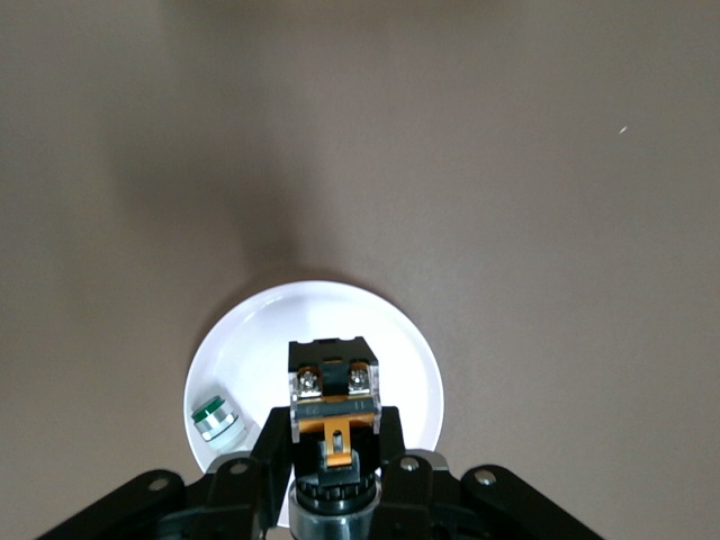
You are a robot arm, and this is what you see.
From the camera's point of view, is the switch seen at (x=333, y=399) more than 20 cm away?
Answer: no
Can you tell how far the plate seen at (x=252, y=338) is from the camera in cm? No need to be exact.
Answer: 31 cm or so.
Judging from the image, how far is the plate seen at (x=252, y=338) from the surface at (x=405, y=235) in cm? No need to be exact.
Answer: Around 13 cm.
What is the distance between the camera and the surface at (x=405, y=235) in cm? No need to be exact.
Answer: I'd say 32 cm.
